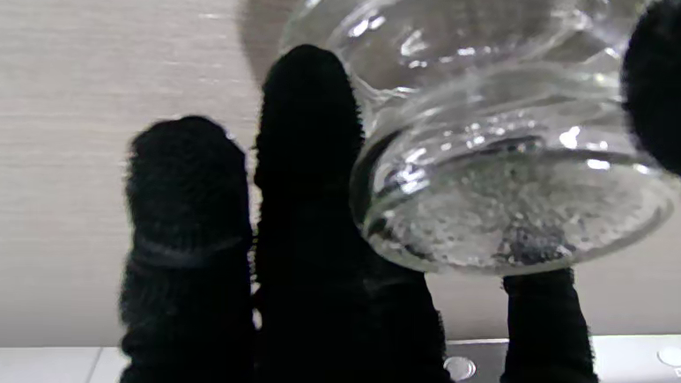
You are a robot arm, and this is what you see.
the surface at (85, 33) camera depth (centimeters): 11.3
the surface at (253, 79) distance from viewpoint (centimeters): 12.5
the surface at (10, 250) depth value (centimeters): 23.7
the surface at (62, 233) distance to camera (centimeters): 21.8
